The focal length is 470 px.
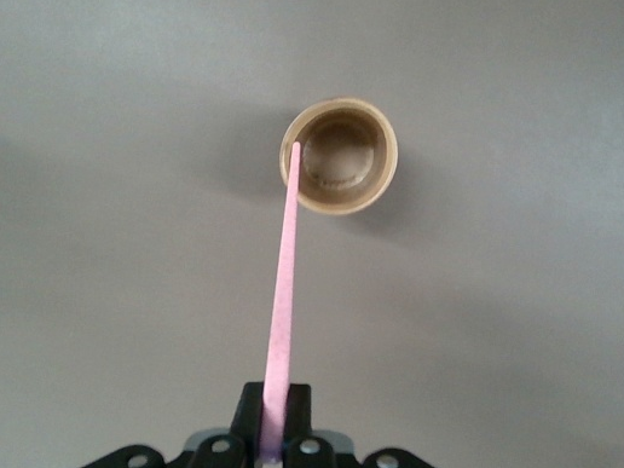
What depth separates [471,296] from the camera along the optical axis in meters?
0.467

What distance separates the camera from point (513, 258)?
0.458 metres

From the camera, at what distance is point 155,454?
11.3cm

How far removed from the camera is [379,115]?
331 mm

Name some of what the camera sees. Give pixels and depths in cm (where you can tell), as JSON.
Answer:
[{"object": "orange-brown cup", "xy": [342, 159], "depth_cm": 39.6}, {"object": "chopstick", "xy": [283, 276]}]

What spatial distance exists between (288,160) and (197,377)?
280mm

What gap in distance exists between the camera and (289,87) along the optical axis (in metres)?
0.439

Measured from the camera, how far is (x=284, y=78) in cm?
43.8

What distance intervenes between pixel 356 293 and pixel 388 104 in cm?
18.5

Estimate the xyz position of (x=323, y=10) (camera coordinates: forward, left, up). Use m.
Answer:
(0.426, -0.010, 0.203)

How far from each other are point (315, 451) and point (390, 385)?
0.397 meters

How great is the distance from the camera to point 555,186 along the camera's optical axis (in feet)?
1.455

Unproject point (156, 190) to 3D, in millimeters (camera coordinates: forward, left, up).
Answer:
(463, 154, 43)

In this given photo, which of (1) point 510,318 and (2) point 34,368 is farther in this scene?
(2) point 34,368

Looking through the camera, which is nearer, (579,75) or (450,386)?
(579,75)

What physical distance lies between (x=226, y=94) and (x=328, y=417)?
0.348 meters

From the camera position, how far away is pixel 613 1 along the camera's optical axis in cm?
41.3
